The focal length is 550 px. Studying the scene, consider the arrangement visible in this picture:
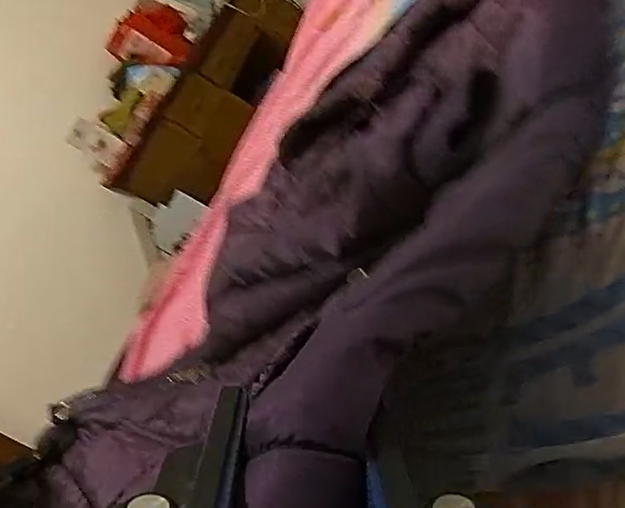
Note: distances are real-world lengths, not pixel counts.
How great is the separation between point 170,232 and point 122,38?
979 mm

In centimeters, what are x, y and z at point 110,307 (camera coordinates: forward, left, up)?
(213.6, 81.4, -21.7)

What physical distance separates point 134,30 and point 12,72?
61.1 centimetres

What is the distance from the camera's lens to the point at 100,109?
2389 mm

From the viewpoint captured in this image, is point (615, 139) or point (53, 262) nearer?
point (615, 139)

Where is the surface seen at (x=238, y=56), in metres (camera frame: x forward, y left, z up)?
(2.247, 0.310, 0.839)

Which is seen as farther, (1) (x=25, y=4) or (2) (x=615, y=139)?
(1) (x=25, y=4)

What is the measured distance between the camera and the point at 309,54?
3.259 feet

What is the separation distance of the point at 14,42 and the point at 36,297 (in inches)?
49.58

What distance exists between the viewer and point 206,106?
6.704ft

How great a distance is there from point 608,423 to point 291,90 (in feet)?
2.787

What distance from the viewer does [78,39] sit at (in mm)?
2431

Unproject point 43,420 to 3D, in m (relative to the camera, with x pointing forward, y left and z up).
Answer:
(1.839, 1.004, -0.624)

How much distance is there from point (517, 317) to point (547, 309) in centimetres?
1.6

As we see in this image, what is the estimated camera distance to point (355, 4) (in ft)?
3.057

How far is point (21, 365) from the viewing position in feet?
6.117

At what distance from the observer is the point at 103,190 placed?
2.277m

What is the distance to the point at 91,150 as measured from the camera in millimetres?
2168

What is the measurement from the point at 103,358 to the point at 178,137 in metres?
0.907

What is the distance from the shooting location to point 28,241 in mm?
2027
